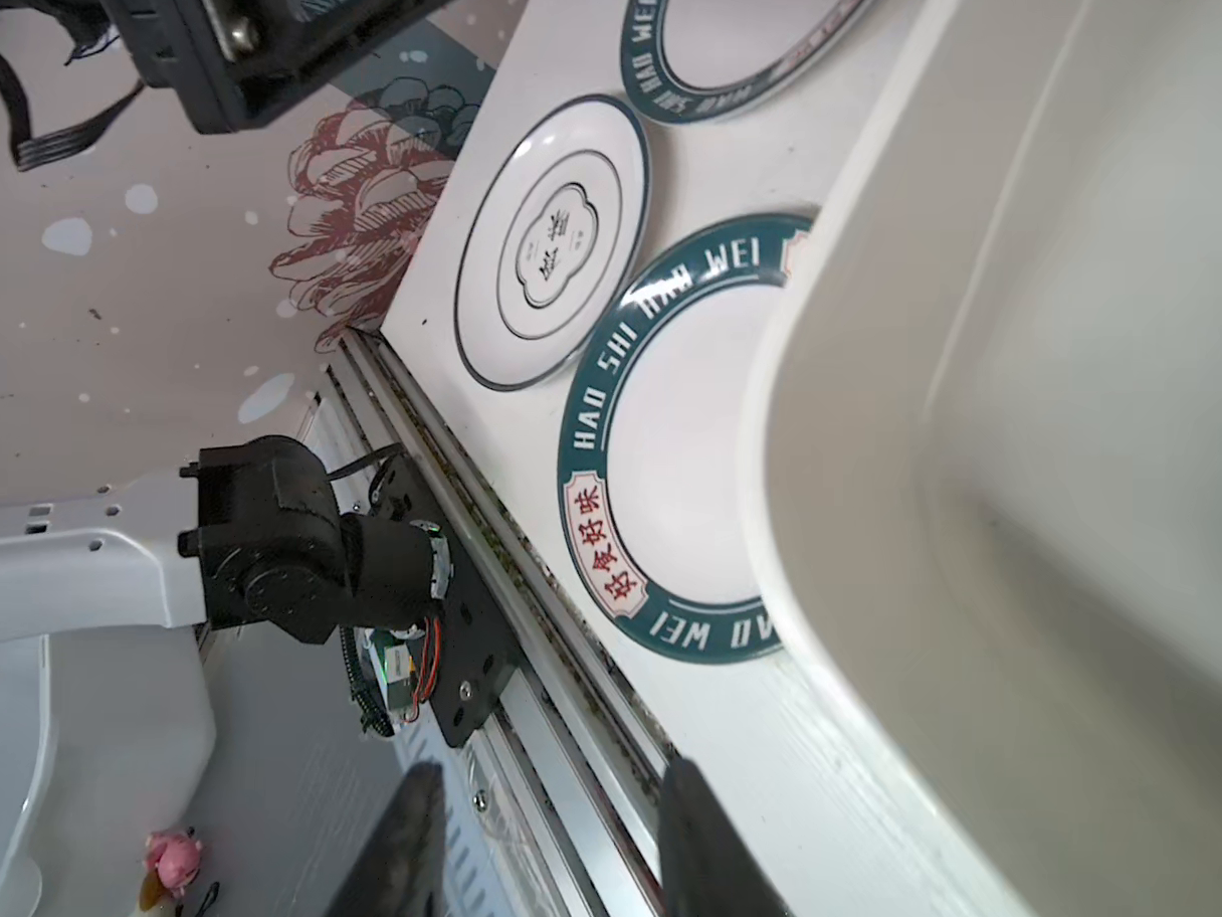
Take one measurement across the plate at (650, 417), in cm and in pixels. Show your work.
Real size ≈ 17.9 cm
Opposite edges: (660, 653), (691, 236)
Size in pixels = √((691 − 660)² + (653 − 236)²) = 418 px
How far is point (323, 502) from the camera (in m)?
0.373
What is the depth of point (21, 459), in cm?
59.6
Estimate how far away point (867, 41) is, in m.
0.296
